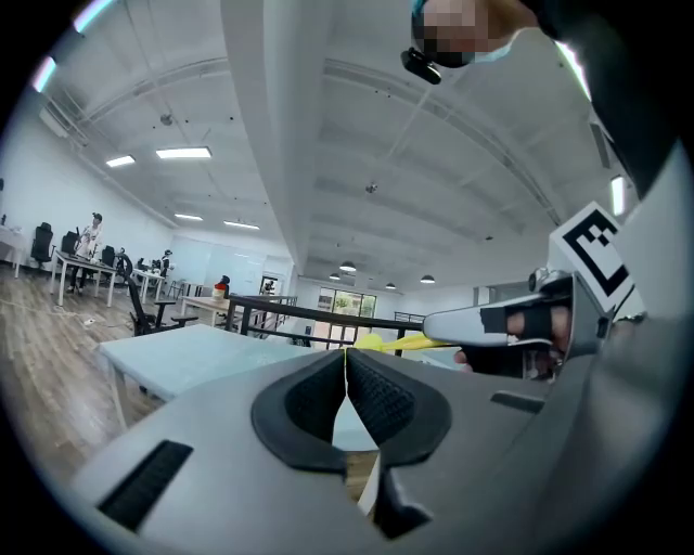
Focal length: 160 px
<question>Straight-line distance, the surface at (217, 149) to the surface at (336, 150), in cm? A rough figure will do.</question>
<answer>About 244 centimeters.</answer>
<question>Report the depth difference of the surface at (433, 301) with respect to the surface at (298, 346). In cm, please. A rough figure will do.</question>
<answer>About 490 centimeters.</answer>
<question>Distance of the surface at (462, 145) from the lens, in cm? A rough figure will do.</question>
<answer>About 187 centimeters.</answer>
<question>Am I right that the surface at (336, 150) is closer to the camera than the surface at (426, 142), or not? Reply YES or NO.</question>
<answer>NO.</answer>
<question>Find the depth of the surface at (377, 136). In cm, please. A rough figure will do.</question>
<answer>About 214 centimeters.</answer>
